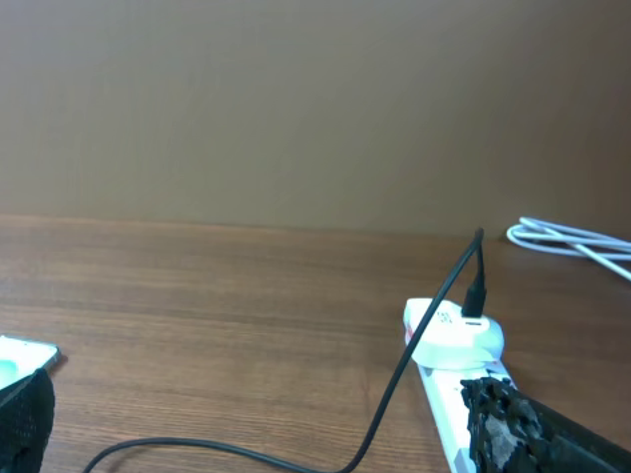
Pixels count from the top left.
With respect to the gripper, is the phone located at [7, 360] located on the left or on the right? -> left
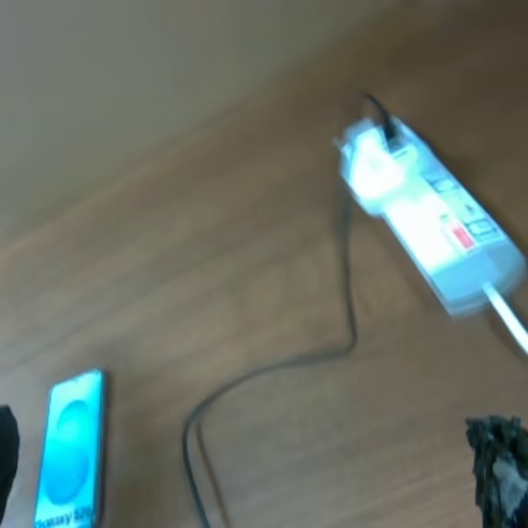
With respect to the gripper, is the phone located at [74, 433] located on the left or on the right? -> left
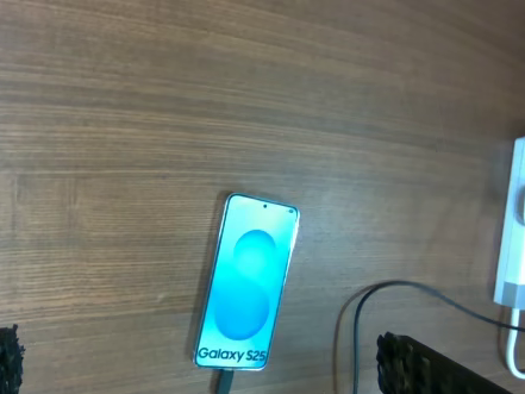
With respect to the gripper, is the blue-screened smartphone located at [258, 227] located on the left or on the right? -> right
